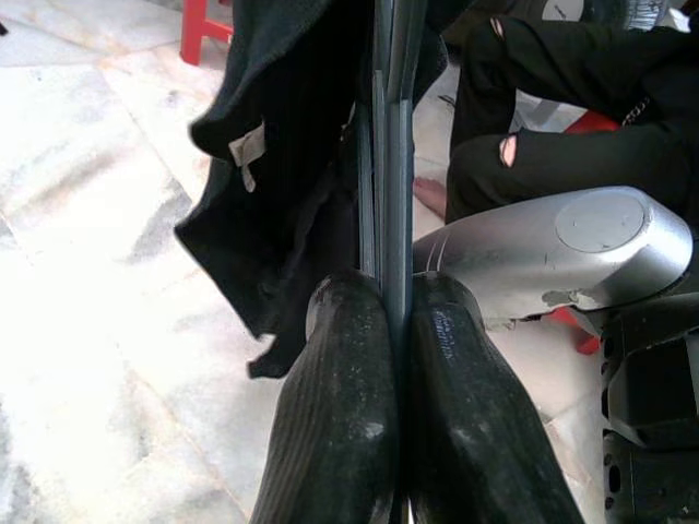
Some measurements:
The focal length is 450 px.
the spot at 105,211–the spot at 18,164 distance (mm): 201
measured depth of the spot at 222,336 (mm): 845
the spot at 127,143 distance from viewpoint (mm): 979
